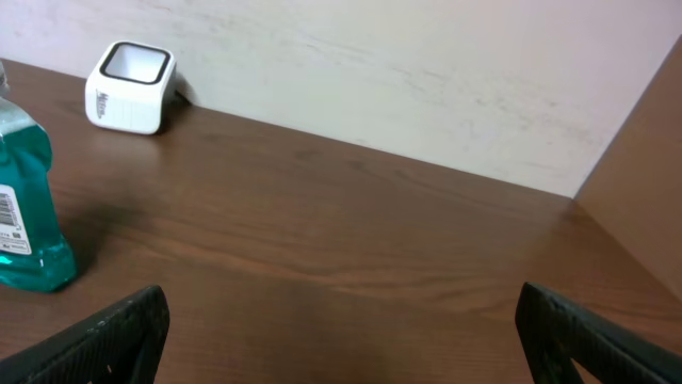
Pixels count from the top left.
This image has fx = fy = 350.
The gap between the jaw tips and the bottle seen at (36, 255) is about 234 millimeters.
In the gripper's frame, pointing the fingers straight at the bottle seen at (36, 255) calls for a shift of 196 millimeters to the left and 60 millimeters down.
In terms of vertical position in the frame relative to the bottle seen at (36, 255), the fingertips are further down.
